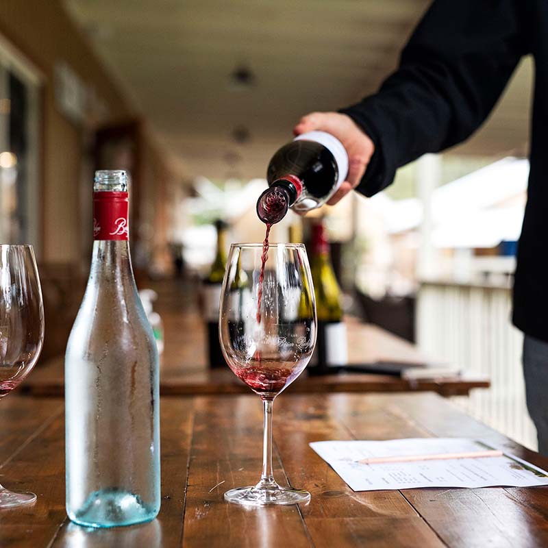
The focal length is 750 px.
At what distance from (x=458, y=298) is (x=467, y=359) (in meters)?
0.45

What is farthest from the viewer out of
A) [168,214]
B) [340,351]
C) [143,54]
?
[168,214]

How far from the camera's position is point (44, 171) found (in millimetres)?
4848

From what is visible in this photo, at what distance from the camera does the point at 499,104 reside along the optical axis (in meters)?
8.16

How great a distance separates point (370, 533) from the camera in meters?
0.59

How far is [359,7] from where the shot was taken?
522 centimetres

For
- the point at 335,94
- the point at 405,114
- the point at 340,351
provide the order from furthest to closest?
the point at 335,94, the point at 340,351, the point at 405,114

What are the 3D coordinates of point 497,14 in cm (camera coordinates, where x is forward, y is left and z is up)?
(126, -37, 43)

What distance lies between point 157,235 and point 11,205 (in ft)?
26.4

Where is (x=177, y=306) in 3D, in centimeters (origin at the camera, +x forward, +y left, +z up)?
(384, 49, -17)

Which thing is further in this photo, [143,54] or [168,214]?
[168,214]

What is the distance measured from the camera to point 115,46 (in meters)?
6.31

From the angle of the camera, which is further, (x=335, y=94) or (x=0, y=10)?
(x=335, y=94)

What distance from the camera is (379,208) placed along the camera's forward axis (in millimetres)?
16484

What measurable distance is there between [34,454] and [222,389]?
1.99ft

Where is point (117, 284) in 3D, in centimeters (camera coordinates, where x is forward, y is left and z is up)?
(63, 13, -1)

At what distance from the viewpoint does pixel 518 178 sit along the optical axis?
1016cm

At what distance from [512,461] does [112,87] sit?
719 centimetres

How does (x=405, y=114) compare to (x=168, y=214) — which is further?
(x=168, y=214)

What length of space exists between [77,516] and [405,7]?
5.16 meters

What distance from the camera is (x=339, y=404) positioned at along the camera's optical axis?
120cm

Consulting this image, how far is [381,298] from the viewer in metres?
5.14

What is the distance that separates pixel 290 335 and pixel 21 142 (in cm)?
428
